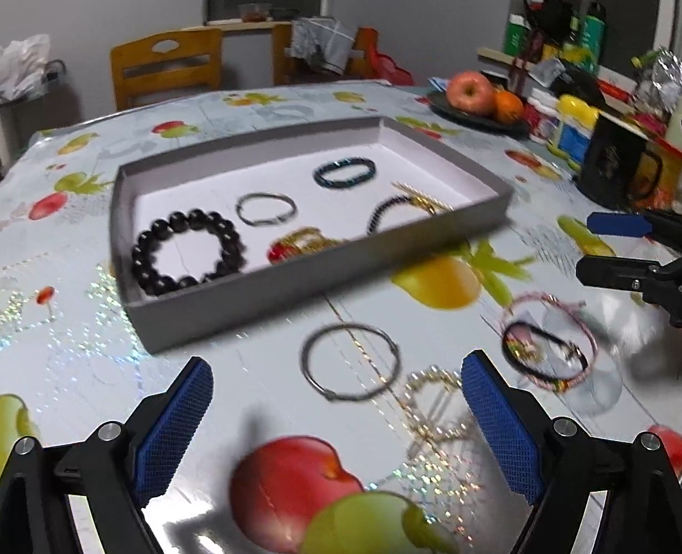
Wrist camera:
Compare the depth of the spot at column 322, row 240 and the spot at column 305, row 40; which is closer to the camera?
In this photo, of the spot at column 322, row 240 and the spot at column 305, row 40, the one closer to the camera is the spot at column 322, row 240.

What's the distance from my viewpoint to the spot at column 209, row 352?
The range from the camera to the spot at column 209, row 352 is 17 cm.

Is the spot at column 277, row 332 at less than 40 cm from the camera? Answer yes or no.
yes

Of the two, the spot at column 485, row 321 and the spot at column 148, row 71, which is closest to the camera?
Of the two, the spot at column 485, row 321 and the spot at column 148, row 71, the one nearest the camera is the spot at column 485, row 321.

What's the z-distance of the spot at column 293, row 445 from the camera?
The spot at column 293, row 445 appears at a camera distance of 13 cm.

